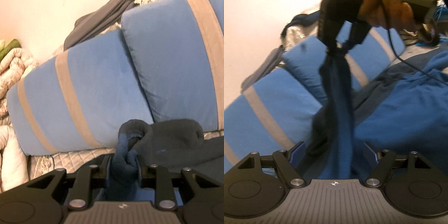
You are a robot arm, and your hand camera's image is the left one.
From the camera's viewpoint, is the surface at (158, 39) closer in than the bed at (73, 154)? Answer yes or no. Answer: yes
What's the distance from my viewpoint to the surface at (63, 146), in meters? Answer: ~0.513 m
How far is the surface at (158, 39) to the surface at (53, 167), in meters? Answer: ~0.565 m
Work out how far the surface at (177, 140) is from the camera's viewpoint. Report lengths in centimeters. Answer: ~31.0 cm
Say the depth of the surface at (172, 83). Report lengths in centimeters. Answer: ~29.7 cm
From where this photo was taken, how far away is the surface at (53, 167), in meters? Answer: ~0.551 m
